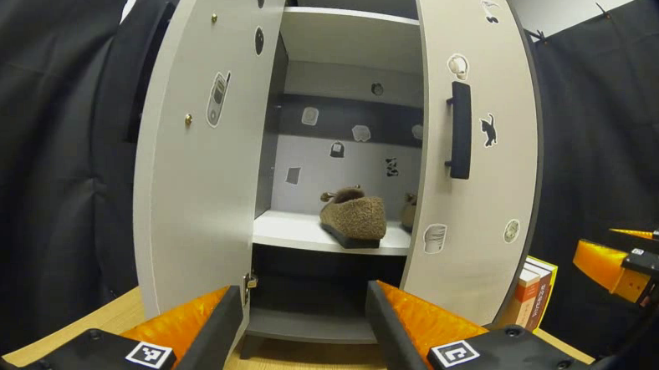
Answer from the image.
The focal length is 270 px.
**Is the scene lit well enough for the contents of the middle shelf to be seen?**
Yes, the lighting is sufficient to see the middle shelf clearly, although the compartment beneath it is dark.

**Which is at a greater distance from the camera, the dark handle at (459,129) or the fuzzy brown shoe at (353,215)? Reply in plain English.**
Seen from the camera, of the dark handle at (459,129) and the fuzzy brown shoe at (353,215) the further one is the fuzzy brown shoe.

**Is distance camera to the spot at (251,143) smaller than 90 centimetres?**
yes

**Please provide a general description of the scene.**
An open, light-coloured cabinet decorated with stickers stands between dark curtains, with a fuzzy brown item of footwear on a white shelf inside. Several books stand on the floor to the right of the cabinet. Gripper fingers with orange surfaces and black-and-white square markers are visible along the bottom of the view.

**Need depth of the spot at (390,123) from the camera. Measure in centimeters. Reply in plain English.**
The distance between the lens and the spot at (390,123) is 69.1 centimetres.

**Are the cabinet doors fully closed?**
No, the cabinet doors are open.

